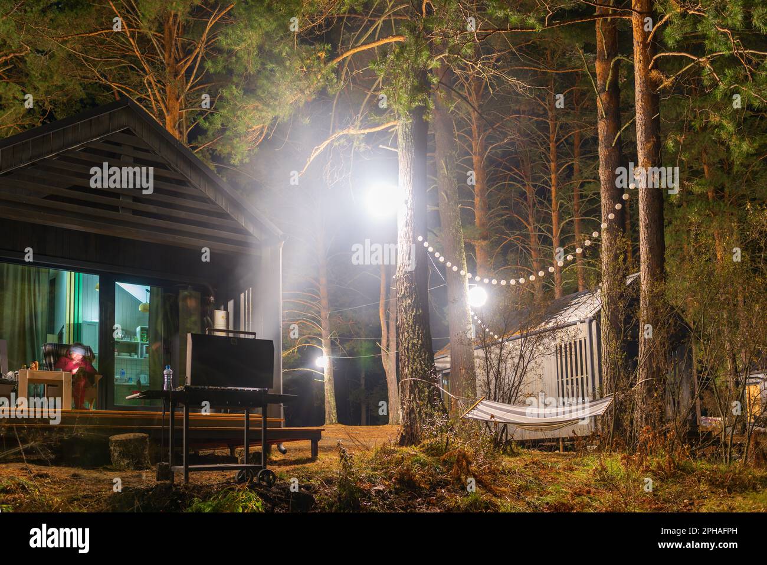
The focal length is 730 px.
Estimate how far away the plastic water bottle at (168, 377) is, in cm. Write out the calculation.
Endpoints: (168, 365), (168, 390)
Real span ≈ 28.3 cm
Span in pixels = 390 − 365 = 25 px
Depth = focal length × real span / span in pixels = 730 × 28.3 / 25 = 826.4 cm
